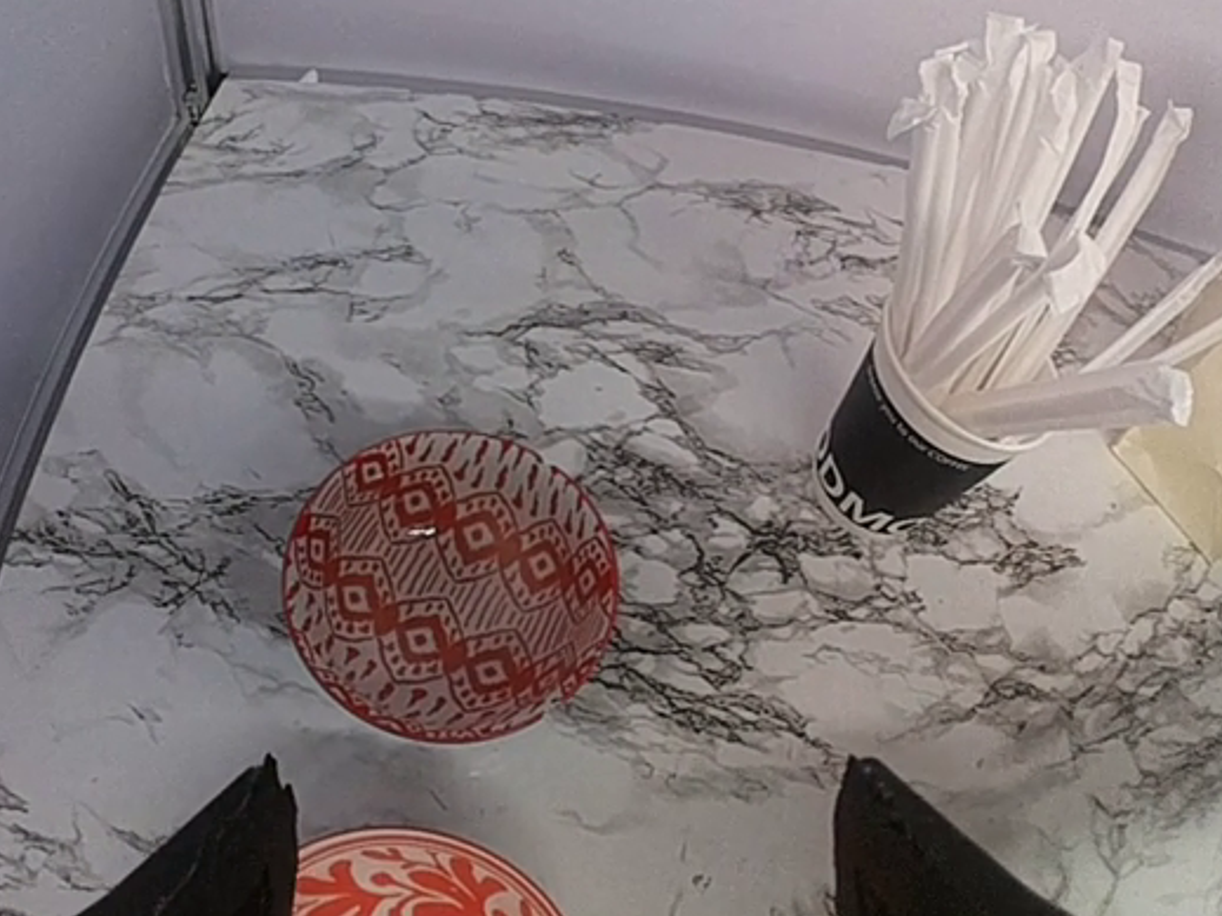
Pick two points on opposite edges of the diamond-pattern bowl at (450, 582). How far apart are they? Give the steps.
Physical span ≈ 11.8 cm
Edges: (283, 587), (620, 587)
Span in pixels = 620 − 283 = 337 px
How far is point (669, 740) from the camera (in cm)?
29.9
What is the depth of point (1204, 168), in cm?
54.4
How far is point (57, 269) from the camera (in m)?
0.394
